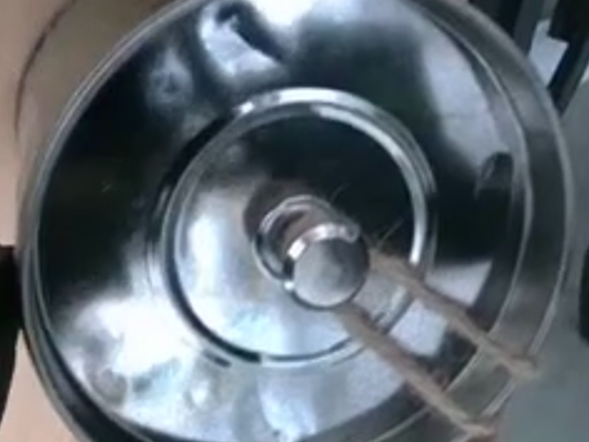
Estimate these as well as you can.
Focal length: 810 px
Question: If you stretched a string from the point at column 365, row 73 straight to the silver dish at column 283, row 240, how long would it be? (in centimetres)
Answer: 2.5 cm

Question: What distance separates the point at column 365, row 73 from the camera? (in centimetres)
Answer: 10.7 cm

Question: I'd like the distance from the camera to the silver dish at column 283, row 240. (in centimetres)
Answer: 10.3 cm

Question: How far does the camera sit from the point at column 136, row 86? (in centimetres)
Answer: 9.8 cm

Question: Estimate how far from the lens the point at column 475, row 260 is. (in centimetres)
Answer: 12.1 cm

Question: Between the point at column 388, row 440 and the point at column 153, row 196, which is at greater depth?
Answer: the point at column 388, row 440

Question: Looking at this photo, what's the depth of the point at column 223, row 393? (in centimetres)
Answer: 11.4 cm

